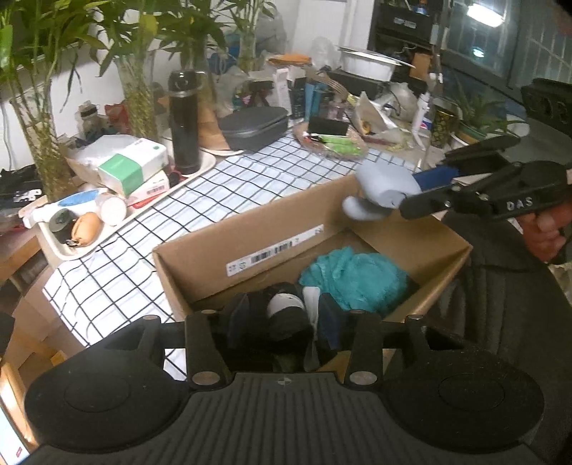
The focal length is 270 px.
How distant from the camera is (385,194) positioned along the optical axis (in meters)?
0.21

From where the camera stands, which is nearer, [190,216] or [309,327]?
[309,327]

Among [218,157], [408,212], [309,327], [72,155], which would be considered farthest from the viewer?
[218,157]

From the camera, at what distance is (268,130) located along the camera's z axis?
0.67m

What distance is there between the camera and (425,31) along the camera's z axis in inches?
35.15

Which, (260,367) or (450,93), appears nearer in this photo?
(260,367)

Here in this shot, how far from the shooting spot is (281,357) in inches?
10.39

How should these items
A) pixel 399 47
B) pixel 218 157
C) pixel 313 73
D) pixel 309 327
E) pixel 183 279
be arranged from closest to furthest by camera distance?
pixel 183 279
pixel 309 327
pixel 218 157
pixel 313 73
pixel 399 47

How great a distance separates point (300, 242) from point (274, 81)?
2.229 ft

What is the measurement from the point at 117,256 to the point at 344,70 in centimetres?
99.7

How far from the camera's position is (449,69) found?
1397 mm

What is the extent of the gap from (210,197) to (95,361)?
0.50 meters

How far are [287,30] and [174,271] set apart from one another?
159.0 centimetres

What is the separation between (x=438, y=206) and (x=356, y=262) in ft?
0.41

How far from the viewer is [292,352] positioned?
26.3 cm

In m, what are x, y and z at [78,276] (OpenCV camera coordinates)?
(-0.338, 0.064, 0.339)

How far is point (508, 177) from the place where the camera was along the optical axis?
0.14 metres

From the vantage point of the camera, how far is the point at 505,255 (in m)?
0.26

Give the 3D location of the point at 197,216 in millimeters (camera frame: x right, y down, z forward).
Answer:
(-162, -40, 484)

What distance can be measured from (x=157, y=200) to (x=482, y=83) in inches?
89.37

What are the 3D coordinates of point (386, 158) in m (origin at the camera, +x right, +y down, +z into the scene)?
(0.317, -0.242, 0.745)

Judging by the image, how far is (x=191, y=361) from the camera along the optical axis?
0.07m

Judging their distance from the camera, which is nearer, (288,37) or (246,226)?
(246,226)
